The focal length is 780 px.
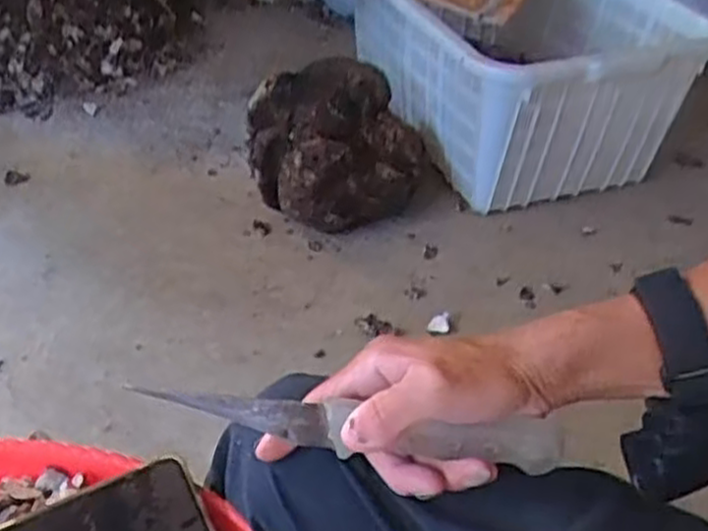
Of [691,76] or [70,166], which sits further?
[70,166]

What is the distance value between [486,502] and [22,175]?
3.720 feet

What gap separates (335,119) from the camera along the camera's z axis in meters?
1.18

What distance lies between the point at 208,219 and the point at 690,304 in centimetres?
93.1

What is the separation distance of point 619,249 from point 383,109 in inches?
16.44

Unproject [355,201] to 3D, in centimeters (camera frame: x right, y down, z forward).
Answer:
(0.2, -9.6, 116.7)

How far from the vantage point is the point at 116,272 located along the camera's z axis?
1113 millimetres

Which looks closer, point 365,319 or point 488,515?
point 488,515

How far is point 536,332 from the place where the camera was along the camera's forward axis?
38.4cm

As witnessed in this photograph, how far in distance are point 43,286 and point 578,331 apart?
0.89 m

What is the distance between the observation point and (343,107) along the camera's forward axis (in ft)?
3.96

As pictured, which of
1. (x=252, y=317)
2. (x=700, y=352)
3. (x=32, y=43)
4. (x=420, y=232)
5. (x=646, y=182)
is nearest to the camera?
(x=700, y=352)

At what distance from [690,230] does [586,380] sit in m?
0.97

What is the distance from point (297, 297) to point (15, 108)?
787mm

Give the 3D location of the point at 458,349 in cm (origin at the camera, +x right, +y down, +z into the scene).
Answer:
(5.1, 4.1, 38.0)

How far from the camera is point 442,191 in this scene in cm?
128.2

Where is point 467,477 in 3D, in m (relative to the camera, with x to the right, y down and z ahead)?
(0.054, 0.102, 0.377)

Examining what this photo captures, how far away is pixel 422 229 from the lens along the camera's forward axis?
1.21 m

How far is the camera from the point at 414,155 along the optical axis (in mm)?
1239

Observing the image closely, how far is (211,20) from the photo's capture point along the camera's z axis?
1.77m

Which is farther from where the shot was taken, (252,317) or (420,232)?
(420,232)

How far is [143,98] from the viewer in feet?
4.98

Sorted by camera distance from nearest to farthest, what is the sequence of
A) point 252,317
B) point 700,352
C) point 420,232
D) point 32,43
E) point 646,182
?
point 700,352
point 252,317
point 420,232
point 646,182
point 32,43
